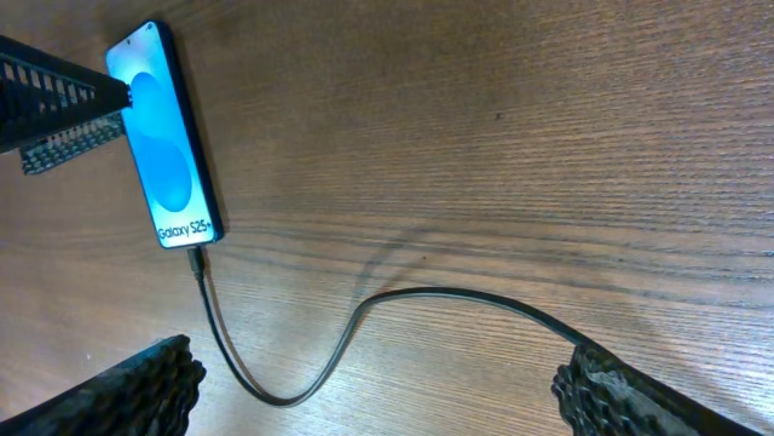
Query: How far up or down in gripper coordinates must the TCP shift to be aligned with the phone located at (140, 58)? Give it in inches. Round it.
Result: Move 2in up.
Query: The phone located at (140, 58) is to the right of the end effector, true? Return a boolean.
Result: False
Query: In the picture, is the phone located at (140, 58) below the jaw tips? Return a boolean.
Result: False.
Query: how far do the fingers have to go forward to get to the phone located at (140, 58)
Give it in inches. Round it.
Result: 9in or so.
